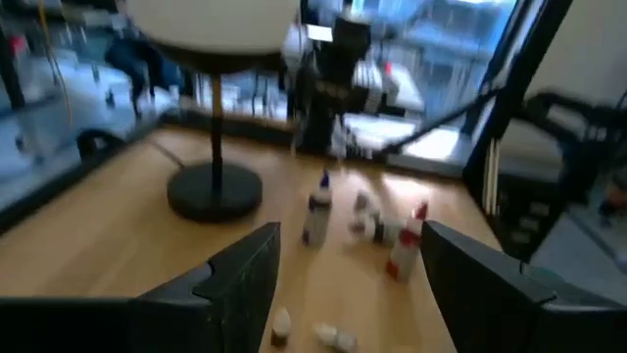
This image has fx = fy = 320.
Between the surface at [50, 53] and the surface at [505, 293], the more distant from the lens is the surface at [50, 53].
Going straight from the surface at [46, 80] to the surface at [78, 24] covers 180 centimetres.
Between the surface at [382, 186] and the surface at [568, 223], the greater distance from the camera belongs to the surface at [568, 223].
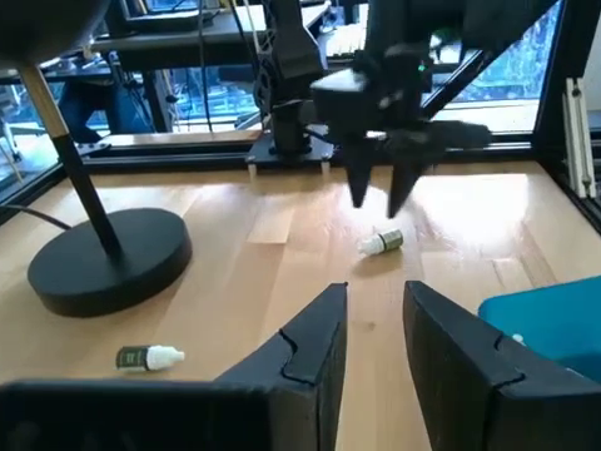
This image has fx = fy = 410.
Between the surface at [105, 45] and the surface at [0, 232], the more distant from the lens is the surface at [105, 45].
Going straight from the surface at [0, 232] to the surface at [323, 104] covers 45 centimetres.
Between the surface at [461, 191] and the surface at [323, 104], the greater distance from the camera belongs to the surface at [461, 191].
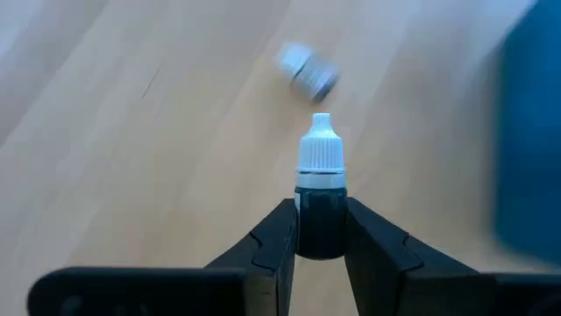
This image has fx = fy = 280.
Going straight from the surface at [466, 35] to the surface at [408, 35] covers 5 centimetres.
